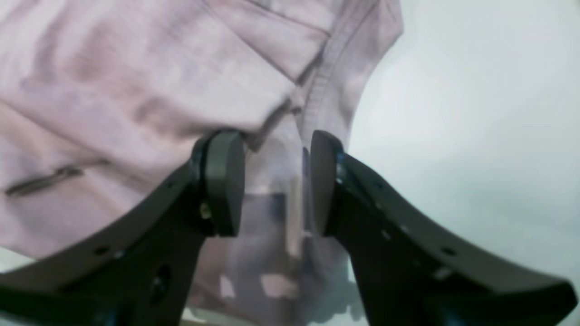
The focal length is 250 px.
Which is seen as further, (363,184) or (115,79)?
(115,79)

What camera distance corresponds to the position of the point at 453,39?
5.69 inches

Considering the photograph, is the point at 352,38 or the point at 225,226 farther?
the point at 352,38

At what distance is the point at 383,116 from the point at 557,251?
154mm

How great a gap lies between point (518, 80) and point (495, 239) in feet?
0.33

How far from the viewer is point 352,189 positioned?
78 millimetres

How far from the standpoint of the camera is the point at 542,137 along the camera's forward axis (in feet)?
0.51

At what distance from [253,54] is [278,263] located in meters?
0.11

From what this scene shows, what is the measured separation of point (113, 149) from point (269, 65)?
89mm

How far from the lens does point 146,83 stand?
0.409 ft

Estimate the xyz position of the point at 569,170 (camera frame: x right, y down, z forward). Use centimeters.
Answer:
(18.2, 0.4, 15.9)

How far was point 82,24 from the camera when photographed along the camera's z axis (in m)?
0.12

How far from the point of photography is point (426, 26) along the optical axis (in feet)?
0.47

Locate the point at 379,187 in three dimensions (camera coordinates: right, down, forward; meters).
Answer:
(0.027, 0.007, 0.076)

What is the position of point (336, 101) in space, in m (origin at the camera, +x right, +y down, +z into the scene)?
(0.025, -0.033, 0.132)

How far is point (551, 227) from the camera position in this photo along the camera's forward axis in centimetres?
16.2

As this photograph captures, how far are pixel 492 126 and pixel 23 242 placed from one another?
0.893 feet

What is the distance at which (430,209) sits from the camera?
15.3 centimetres

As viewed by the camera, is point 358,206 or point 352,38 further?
point 352,38

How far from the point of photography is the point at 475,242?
15.8cm

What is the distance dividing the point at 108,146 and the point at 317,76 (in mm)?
111
